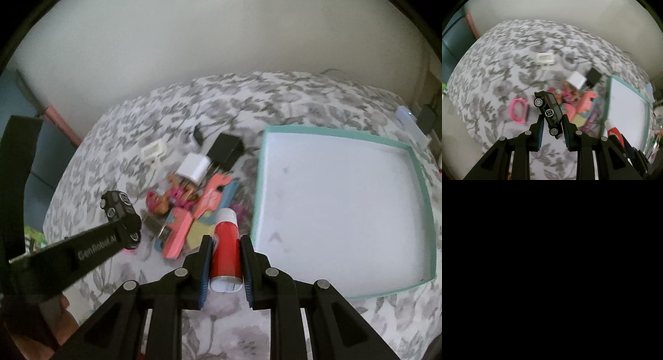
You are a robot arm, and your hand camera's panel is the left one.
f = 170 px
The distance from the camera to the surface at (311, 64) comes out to 34 centimetres.
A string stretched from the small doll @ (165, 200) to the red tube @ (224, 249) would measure 16 centimetres.
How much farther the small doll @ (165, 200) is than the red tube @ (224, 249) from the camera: 13 centimetres.
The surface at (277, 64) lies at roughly 38 centimetres from the camera.
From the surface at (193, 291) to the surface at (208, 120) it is 33 centimetres.
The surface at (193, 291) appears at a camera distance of 7 centimetres.
